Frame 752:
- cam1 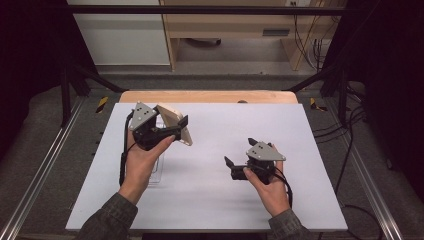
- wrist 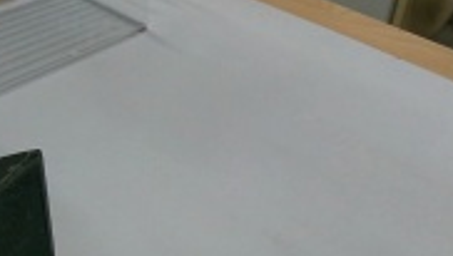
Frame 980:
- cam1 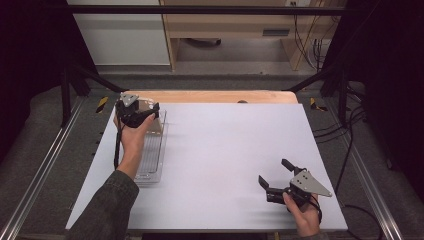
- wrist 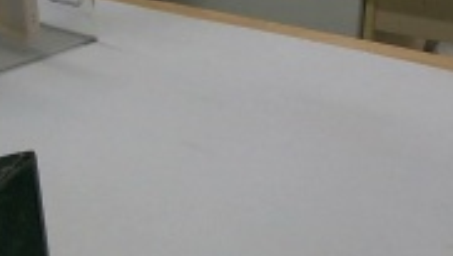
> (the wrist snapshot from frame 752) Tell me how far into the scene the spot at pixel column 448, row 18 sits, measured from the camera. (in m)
around 1.954 m
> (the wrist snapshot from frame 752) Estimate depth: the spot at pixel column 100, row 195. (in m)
around 0.279 m
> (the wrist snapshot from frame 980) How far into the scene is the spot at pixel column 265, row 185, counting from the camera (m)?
around 0.282 m
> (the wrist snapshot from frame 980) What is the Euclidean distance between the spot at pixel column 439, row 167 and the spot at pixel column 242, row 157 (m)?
around 0.109 m
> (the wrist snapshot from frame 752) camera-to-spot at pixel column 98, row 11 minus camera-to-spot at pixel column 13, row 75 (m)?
around 0.056 m
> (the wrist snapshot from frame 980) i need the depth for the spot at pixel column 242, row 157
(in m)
around 0.307 m
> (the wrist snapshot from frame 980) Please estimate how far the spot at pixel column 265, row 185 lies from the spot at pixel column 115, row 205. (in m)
around 0.076 m
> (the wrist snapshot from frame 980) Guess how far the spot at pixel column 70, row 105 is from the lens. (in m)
around 0.376 m
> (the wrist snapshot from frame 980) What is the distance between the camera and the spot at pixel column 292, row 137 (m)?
around 0.329 m
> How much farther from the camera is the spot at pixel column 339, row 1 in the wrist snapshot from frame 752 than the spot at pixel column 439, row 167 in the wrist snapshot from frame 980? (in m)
1.318 m
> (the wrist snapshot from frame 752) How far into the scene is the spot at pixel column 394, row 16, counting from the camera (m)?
around 1.530 m
